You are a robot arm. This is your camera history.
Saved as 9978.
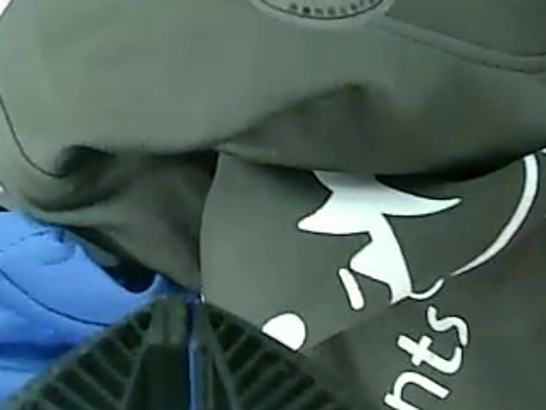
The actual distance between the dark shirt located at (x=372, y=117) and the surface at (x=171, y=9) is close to 5 centimetres.
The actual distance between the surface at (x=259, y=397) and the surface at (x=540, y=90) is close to 12 centimetres.
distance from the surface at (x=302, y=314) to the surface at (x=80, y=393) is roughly 7 centimetres
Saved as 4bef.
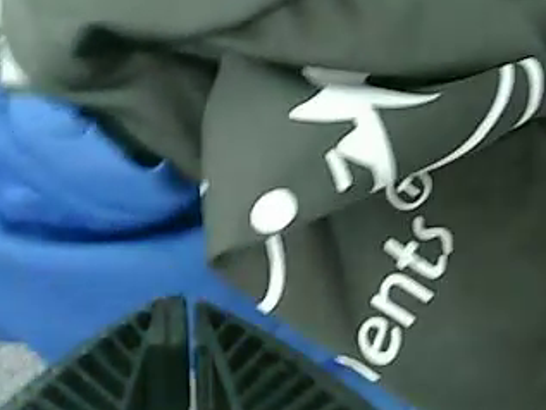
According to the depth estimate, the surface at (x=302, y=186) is 18 centimetres from the camera.
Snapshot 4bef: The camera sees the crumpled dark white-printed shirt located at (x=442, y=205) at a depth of 22 centimetres.
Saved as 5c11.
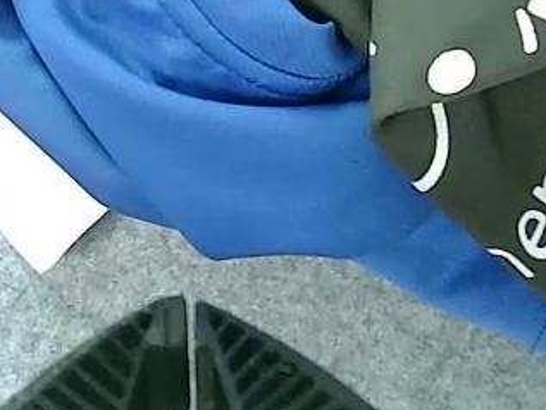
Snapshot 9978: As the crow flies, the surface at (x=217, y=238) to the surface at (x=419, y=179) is 5 centimetres.
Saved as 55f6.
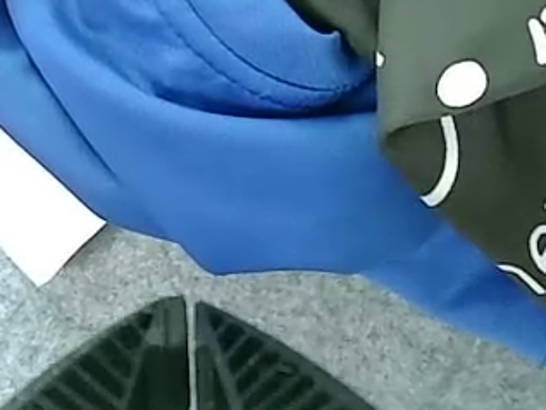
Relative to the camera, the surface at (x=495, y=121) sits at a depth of 19 centimetres.
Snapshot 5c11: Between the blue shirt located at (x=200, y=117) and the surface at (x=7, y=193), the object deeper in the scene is the surface at (x=7, y=193).
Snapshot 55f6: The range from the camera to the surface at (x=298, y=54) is 18 centimetres.
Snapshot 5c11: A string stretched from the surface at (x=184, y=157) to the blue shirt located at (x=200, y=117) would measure 1 centimetre.
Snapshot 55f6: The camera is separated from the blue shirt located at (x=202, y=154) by 18 centimetres.
